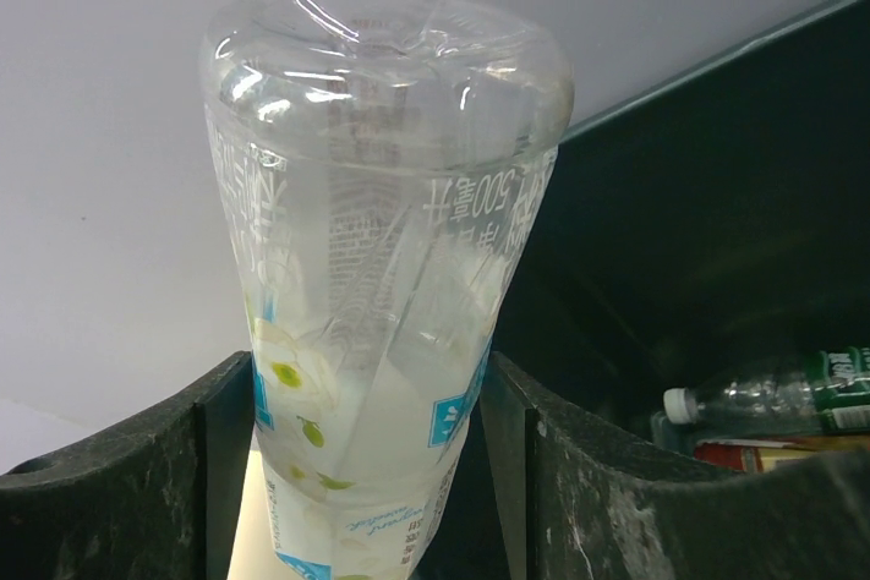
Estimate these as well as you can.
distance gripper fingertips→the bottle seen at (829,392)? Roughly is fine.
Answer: about 0.44 meters
